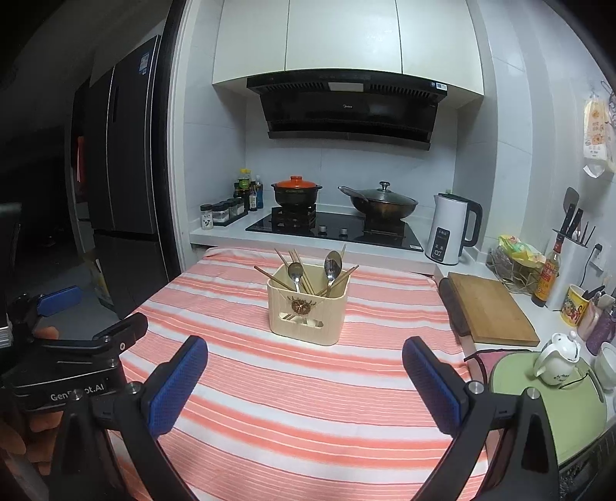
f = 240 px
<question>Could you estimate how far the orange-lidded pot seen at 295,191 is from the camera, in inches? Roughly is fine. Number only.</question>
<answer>41</answer>
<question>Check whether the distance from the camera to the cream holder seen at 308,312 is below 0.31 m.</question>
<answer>Nope</answer>
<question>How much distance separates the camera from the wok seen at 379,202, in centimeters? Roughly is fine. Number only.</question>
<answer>90</answer>
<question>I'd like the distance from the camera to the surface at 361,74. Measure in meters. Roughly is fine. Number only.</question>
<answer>0.71</answer>
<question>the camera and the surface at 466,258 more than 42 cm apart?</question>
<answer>Yep</answer>
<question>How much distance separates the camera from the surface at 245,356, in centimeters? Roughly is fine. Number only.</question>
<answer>45</answer>
